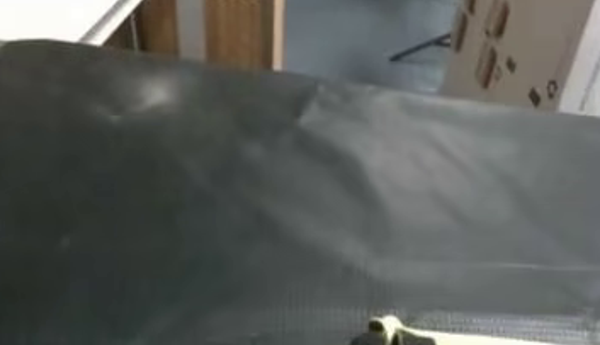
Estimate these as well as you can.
the spot at pixel (373, 41) camera distance: 250.4 centimeters
more distant of the spot at pixel (323, 28) / the spot at pixel (483, 46): the spot at pixel (323, 28)
shallower of the spot at pixel (512, 164) and the spot at pixel (519, 252): the spot at pixel (519, 252)
the spot at pixel (330, 238) camera depth: 27.8 centimeters
the spot at pixel (544, 221) camera range: 29.8 centimeters
